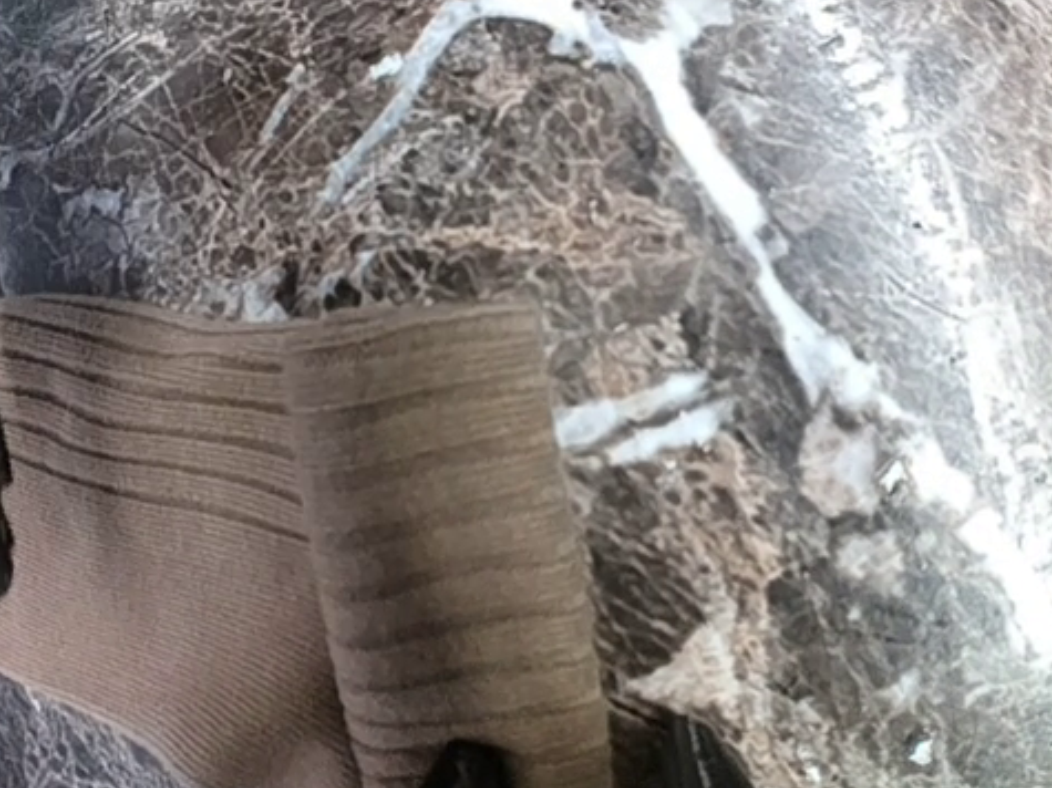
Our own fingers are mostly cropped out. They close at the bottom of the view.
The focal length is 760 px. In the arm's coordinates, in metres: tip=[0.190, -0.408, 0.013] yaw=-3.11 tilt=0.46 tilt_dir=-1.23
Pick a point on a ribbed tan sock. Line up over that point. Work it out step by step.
Ribbed tan sock: pixel (300, 552)
Going straight down, the gripper lands at: (587, 757)
Error right in the image ≈ -0.040 m
Error up in the image ≈ 0.027 m
Image right, in the arm's axes = (cos(yaw), sin(yaw)) = (cos(-3.11), sin(-3.11)) = (-1.000, -0.032)
Image up, in the arm's axes = (-sin(yaw), cos(yaw)) = (0.032, -1.000)
Move = error right · image right + error up · image up = -0.040 · (-1.000, -0.032) + 0.027 · (0.032, -1.000) = (0.041, -0.026) m
Goal = tip + move = (0.190, -0.408) + (0.041, -0.026) = (0.231, -0.434) m
Length of the move = √(0.041² + (-0.026)²) = 0.049 m
Already lined up (within 0.02 m)? 0.049 ≥ 0.02, so no
